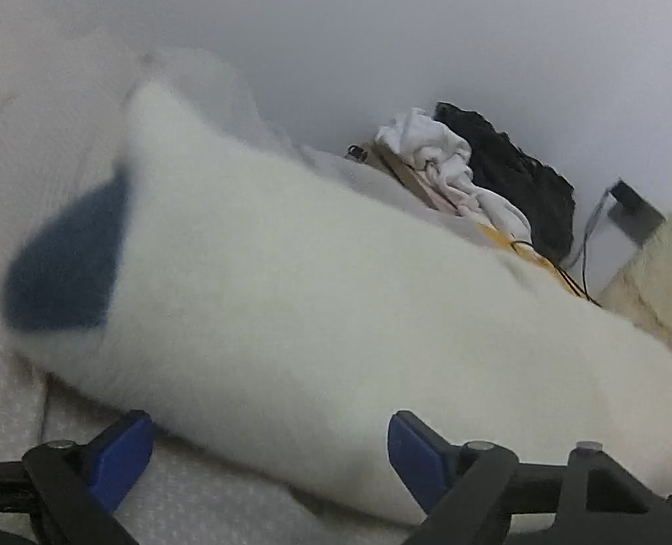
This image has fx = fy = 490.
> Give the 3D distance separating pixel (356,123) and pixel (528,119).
About 48.0 cm
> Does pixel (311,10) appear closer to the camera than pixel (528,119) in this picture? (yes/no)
Yes
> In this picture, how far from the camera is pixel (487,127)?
About 109.3 cm
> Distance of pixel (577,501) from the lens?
About 7.6 cm
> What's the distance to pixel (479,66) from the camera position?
About 111.9 cm
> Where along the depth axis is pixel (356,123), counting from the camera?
About 115.7 cm
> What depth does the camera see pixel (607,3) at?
About 105.3 cm
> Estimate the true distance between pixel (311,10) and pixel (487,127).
About 47.9 cm
